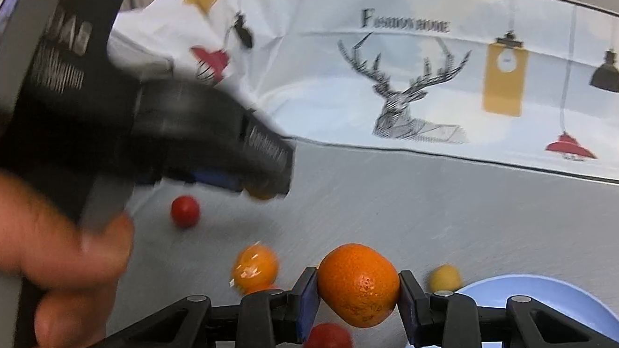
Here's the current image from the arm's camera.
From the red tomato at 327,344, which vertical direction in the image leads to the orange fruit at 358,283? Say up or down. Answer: up
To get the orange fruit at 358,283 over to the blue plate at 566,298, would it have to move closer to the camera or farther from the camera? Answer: farther
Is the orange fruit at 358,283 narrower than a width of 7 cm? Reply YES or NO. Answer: YES
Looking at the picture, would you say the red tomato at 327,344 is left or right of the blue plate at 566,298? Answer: left
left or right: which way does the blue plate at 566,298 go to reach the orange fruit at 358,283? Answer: left
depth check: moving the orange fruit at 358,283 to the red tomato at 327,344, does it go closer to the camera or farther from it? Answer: farther
